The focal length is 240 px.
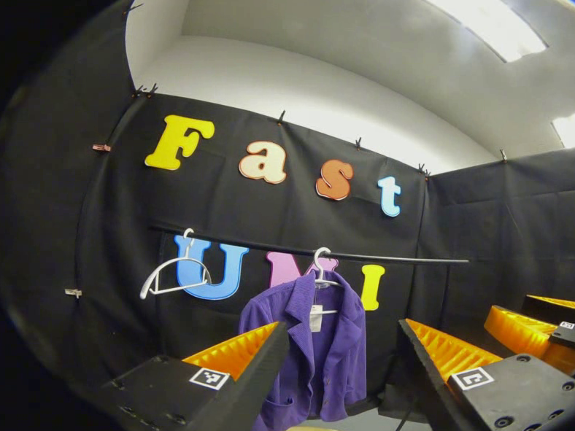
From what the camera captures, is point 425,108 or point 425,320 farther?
point 425,108

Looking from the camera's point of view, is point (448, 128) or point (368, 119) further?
point (448, 128)

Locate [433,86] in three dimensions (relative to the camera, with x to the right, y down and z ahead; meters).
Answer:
(1.348, -1.500, 1.655)

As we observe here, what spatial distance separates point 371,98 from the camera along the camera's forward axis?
6.089 ft

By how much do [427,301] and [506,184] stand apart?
92.5cm

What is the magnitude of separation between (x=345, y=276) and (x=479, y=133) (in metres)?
2.65

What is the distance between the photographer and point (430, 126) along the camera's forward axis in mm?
1971

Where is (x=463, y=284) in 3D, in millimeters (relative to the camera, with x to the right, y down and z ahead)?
(893, 428, 913)

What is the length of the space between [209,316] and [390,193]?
4.018 feet

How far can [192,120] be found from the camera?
1.05 m

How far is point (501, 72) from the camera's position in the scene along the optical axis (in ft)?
3.35

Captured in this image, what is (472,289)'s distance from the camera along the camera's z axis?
33.21 inches

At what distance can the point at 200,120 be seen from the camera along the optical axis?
3.488 ft

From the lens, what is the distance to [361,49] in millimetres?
1544

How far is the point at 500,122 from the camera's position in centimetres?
162.1

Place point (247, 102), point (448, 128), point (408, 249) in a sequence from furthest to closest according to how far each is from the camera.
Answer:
point (448, 128)
point (247, 102)
point (408, 249)

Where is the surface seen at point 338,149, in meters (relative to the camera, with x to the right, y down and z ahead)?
(0.276, -0.432, 1.259)

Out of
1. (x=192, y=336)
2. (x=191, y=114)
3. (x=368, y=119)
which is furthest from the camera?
(x=368, y=119)

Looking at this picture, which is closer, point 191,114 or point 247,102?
point 191,114

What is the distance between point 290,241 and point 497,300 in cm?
105.0

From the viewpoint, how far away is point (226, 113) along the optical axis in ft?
3.67

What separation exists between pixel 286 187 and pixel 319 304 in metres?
0.70

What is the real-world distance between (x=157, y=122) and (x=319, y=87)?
1.38 m
